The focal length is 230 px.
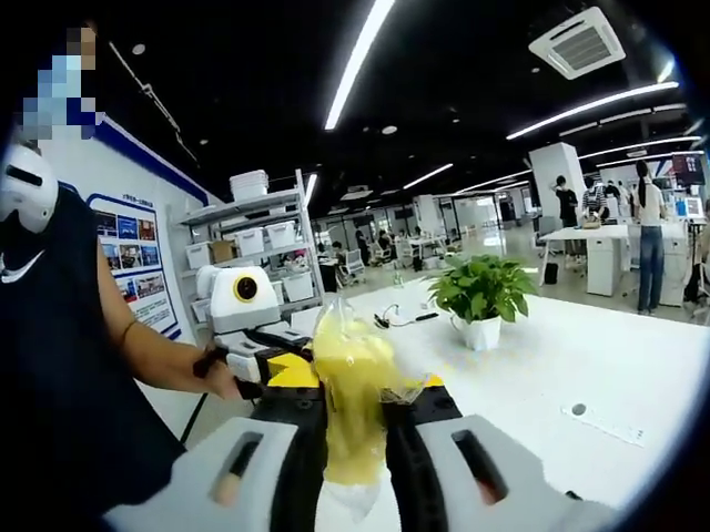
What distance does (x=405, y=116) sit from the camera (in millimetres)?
2862

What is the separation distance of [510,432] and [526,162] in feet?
20.807

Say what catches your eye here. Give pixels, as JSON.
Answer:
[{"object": "yellow mass", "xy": [348, 411]}]

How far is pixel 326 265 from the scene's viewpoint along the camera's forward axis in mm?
3031

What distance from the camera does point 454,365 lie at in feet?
2.189

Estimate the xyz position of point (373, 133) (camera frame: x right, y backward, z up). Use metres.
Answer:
(0.260, -3.280, 2.026)

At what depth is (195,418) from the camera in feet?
4.452

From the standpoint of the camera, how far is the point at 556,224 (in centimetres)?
352.3

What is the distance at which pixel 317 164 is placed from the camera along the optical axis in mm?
4114

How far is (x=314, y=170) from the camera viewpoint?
4.281 metres

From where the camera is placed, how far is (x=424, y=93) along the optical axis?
89.54 inches

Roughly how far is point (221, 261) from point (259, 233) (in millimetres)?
494

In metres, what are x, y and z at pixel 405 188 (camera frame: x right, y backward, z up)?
(1.311, -6.005, 1.981)

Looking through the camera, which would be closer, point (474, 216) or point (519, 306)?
point (519, 306)

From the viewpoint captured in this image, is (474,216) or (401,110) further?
(474,216)

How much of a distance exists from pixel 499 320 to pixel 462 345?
0.183m

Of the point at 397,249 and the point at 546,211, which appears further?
the point at 397,249

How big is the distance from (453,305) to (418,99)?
284.5cm
